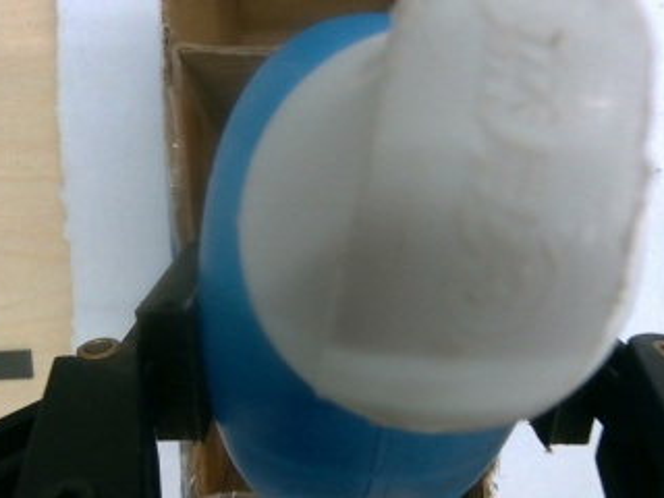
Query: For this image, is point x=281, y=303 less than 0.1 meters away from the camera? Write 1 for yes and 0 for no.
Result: 1
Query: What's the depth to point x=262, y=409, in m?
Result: ~0.073 meters
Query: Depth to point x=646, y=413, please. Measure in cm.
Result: ~6.6 centimeters
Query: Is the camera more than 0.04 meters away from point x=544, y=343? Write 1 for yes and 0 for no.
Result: 1
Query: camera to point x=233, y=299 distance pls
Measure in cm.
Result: ~6.9 centimeters
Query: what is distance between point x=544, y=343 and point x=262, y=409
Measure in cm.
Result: ~4.4 centimeters
